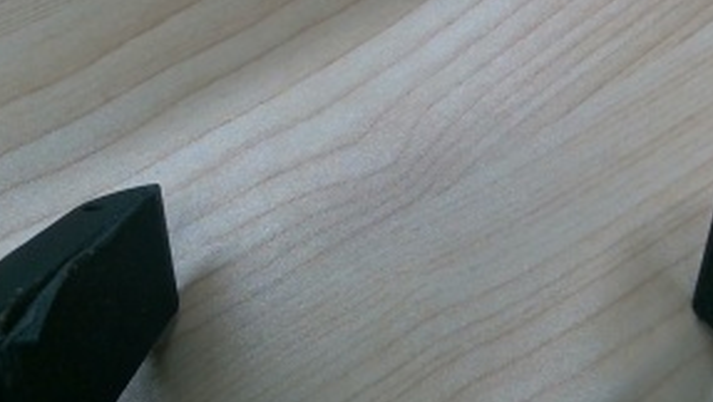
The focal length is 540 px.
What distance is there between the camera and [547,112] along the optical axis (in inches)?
4.96

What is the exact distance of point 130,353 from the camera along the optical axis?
0.08 metres

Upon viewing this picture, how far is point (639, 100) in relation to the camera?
0.13 meters

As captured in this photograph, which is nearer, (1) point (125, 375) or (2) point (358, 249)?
(1) point (125, 375)

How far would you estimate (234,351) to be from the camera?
106 mm

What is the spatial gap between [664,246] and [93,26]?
0.15 meters

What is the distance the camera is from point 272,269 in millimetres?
113

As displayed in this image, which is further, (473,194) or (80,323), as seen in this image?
(473,194)

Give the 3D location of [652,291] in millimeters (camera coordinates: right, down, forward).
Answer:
(61, 19, 107)

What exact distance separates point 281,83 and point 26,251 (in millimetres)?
74

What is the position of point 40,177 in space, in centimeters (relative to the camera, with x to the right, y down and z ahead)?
(-7.0, -0.5, 12.5)

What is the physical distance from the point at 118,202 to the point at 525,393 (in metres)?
0.08

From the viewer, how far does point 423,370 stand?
10.3cm

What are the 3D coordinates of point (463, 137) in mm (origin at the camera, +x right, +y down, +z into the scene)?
(25, -15, 124)

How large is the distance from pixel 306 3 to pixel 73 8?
6.1 cm

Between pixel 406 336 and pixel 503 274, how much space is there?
0.02m

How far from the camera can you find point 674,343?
0.335 ft

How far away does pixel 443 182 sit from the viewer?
11.9cm

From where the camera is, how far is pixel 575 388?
100mm

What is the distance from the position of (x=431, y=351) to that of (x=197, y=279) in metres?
0.05

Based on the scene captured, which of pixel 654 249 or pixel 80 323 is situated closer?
pixel 80 323
